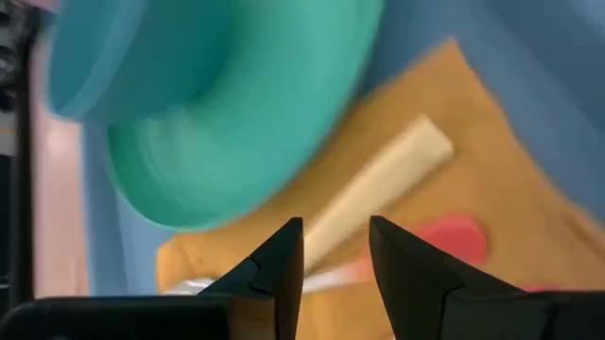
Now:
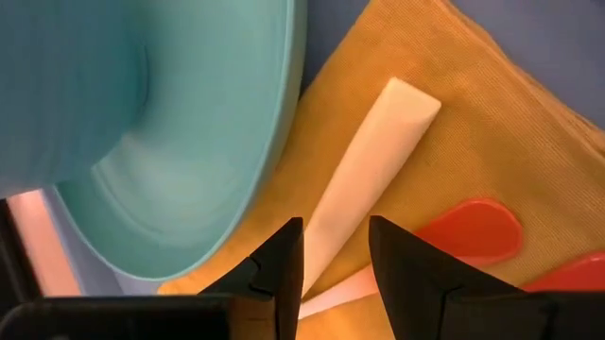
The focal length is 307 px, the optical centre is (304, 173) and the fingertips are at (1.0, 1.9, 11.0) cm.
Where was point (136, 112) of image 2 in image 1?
[197, 93]
